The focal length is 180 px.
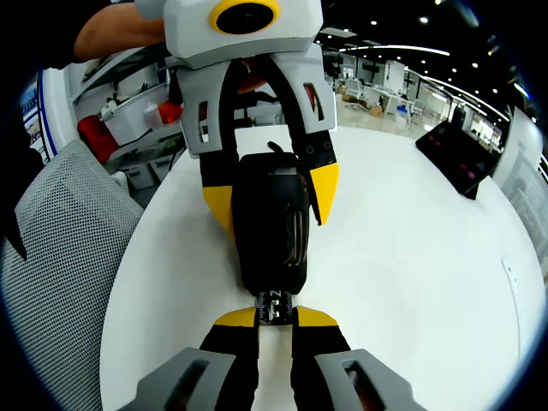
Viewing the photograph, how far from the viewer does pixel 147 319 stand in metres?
0.11

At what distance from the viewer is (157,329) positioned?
109 millimetres

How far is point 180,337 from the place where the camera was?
108 mm

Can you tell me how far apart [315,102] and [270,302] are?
0.14 m

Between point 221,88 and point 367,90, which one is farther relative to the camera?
point 367,90

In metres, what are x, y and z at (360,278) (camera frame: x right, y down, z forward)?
(0.074, 0.052, 0.139)

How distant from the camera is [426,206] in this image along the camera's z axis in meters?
0.20

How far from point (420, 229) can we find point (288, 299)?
0.18 metres

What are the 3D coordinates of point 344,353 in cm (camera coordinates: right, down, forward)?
(2.7, 5.2, 5.2)

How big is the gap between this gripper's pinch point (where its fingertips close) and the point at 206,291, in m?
0.06

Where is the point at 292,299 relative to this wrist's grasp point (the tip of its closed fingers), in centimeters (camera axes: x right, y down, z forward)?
(0.9, 0.2, 0.8)

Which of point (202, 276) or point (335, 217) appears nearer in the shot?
point (202, 276)

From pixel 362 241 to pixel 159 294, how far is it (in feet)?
0.66

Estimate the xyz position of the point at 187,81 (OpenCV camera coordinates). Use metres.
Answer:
(-0.052, -0.081, 0.075)

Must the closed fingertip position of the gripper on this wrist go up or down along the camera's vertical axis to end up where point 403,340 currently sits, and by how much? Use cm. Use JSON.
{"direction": "down", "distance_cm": 3.7}

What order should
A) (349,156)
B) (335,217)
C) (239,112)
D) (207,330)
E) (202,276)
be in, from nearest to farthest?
(207,330) < (202,276) < (335,217) < (349,156) < (239,112)

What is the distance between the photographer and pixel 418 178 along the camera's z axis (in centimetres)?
24.3

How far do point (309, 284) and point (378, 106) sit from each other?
4300mm

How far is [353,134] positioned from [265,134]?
20.7cm

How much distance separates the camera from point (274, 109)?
2.746ft

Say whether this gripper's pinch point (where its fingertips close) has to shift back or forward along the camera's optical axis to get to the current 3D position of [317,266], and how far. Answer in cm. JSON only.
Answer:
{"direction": "forward", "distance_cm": 2.6}

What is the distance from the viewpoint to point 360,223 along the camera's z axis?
0.18 m

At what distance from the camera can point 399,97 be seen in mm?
2713

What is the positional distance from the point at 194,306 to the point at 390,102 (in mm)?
4528

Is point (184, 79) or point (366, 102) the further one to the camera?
point (366, 102)

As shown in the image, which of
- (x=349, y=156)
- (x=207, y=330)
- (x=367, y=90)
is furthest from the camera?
(x=367, y=90)

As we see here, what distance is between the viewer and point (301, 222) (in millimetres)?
99
